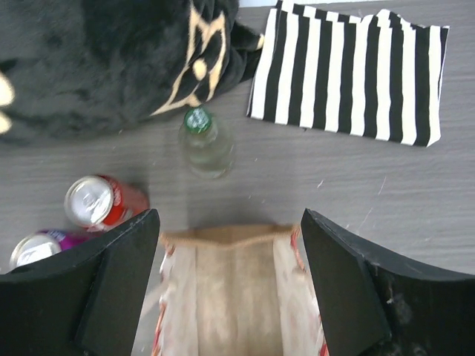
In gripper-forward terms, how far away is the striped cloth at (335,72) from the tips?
0.342 metres.
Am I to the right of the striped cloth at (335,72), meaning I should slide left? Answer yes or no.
No.
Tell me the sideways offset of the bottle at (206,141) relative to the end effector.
0.025 metres left.
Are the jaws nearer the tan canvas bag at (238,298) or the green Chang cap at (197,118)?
The green Chang cap.
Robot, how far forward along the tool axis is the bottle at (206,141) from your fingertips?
0.141 metres.
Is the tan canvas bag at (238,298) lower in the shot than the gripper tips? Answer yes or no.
Yes.
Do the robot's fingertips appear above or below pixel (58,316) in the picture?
Above.
